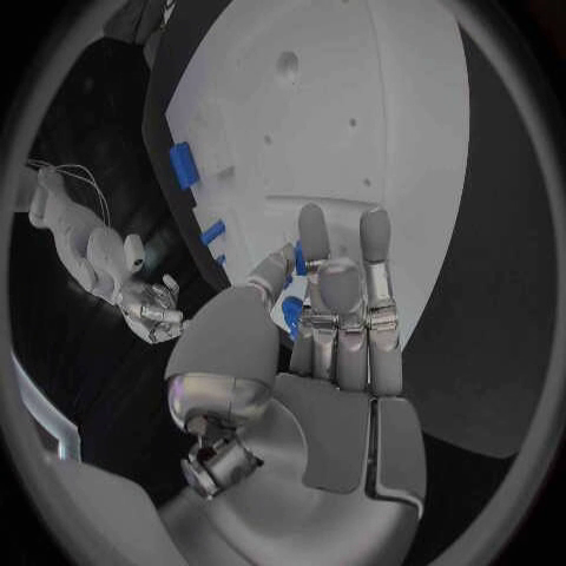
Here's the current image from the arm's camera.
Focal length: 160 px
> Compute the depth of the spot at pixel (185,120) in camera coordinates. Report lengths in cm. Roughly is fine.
17 centimetres
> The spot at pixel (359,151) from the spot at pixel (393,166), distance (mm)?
24 millimetres
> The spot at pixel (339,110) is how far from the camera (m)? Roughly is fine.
0.08 metres
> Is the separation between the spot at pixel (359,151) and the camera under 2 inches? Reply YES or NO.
NO
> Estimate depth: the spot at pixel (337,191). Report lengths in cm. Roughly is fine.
11 centimetres
